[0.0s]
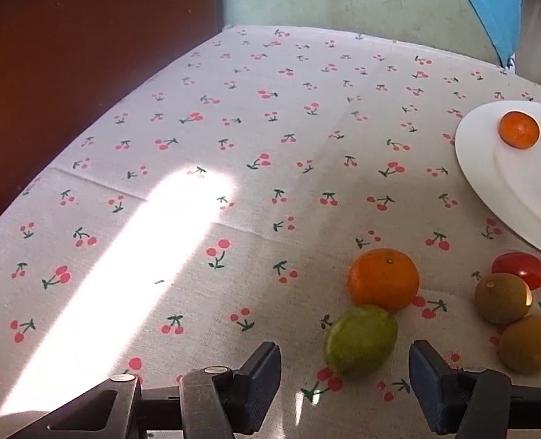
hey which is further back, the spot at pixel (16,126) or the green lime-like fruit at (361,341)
The spot at pixel (16,126)
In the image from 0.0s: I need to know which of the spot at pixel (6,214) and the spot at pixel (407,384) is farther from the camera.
The spot at pixel (6,214)
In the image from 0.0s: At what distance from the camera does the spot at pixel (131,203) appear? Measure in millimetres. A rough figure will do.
255 millimeters
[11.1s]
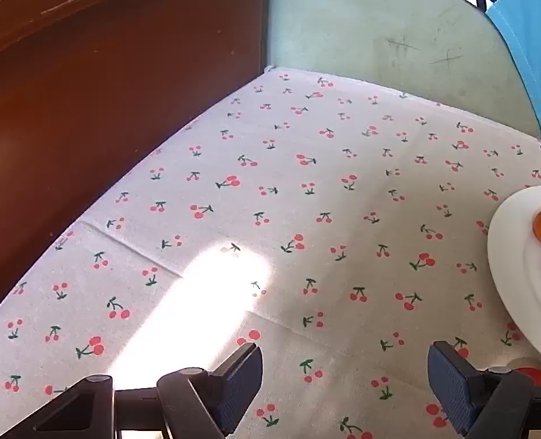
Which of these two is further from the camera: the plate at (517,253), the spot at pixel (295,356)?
The plate at (517,253)
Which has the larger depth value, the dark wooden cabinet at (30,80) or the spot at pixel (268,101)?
The spot at pixel (268,101)
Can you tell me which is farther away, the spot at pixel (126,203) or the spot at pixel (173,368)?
The spot at pixel (126,203)
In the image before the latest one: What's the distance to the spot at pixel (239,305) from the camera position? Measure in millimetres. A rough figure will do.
205 millimeters
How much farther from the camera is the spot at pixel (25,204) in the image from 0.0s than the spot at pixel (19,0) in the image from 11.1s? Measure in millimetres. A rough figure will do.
70 millimeters
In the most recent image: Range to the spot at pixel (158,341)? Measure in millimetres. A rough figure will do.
232 millimeters
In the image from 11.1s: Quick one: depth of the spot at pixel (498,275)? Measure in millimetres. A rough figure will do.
248 millimeters
